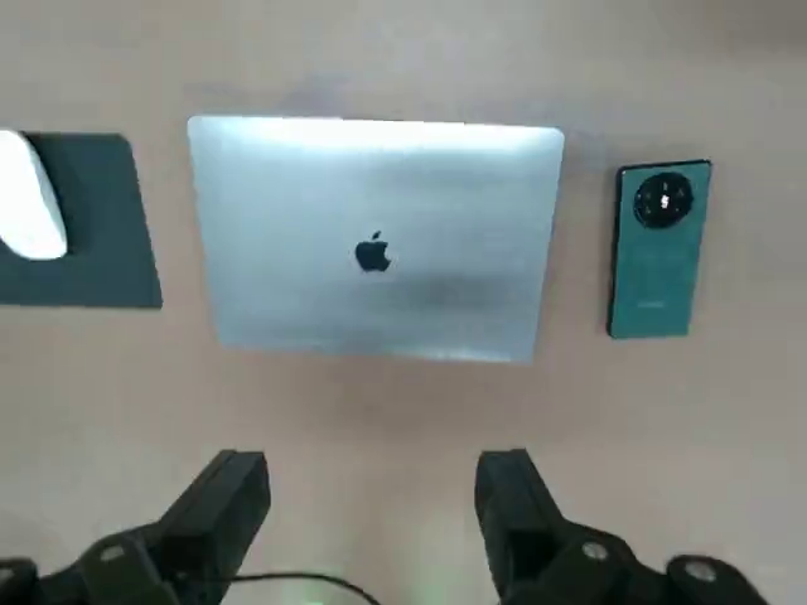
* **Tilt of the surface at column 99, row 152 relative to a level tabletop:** 1°
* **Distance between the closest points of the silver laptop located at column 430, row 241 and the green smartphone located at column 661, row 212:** 4.6 cm
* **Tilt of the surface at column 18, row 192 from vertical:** 83°
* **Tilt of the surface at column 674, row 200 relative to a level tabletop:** 2°
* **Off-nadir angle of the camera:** 24°
